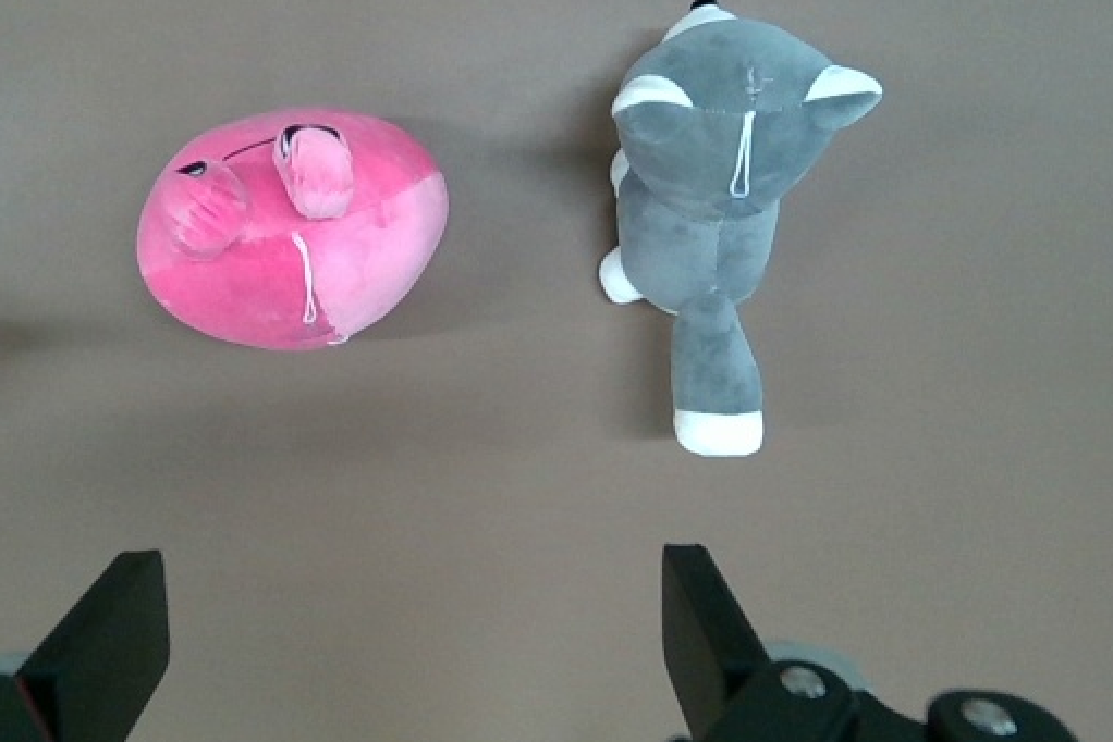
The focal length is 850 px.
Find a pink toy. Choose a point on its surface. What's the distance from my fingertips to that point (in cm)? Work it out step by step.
Where the fingertips would meet: at (415, 562), depth: about 16.4 cm
Pink toy: at (295, 220), depth: about 43.8 cm
Ahead = object depth - fingertip depth = 43.8 - 16.4 = 27.4 cm
Right of the fingertips: about -8.1 cm
Down from the fingertips: about -7.8 cm
Distance = sqrt(ahead^2 + right^2 + down^2) = sqrt(27.4^2 + (-8.1)^2 + (-7.8)^2) = 29.6 cm
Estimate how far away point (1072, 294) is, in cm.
60.5
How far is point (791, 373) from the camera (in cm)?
61.2
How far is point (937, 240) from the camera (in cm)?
60.2
